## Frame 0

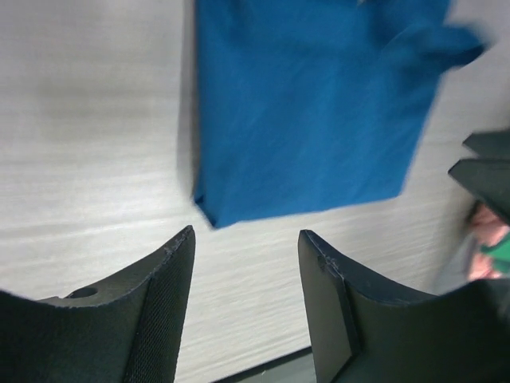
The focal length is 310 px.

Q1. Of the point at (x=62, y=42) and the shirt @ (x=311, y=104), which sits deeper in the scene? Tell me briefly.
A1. the shirt @ (x=311, y=104)

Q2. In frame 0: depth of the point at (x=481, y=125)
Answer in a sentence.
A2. I'd estimate 363mm.

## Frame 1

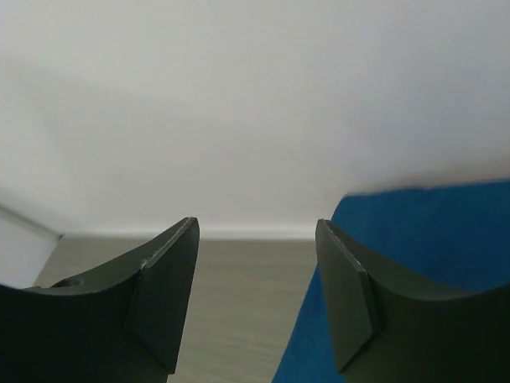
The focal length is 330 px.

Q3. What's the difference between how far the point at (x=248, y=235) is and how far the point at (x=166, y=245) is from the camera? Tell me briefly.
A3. About 414mm further away.

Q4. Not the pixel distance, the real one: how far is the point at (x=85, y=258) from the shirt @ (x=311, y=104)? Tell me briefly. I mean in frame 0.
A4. About 196mm, straight-line.

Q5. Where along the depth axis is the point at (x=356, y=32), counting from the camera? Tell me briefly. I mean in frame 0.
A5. Approximately 215mm.

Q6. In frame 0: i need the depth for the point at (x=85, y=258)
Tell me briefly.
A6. 221mm from the camera.

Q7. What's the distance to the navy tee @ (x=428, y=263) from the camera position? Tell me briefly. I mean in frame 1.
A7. Approximately 242mm.

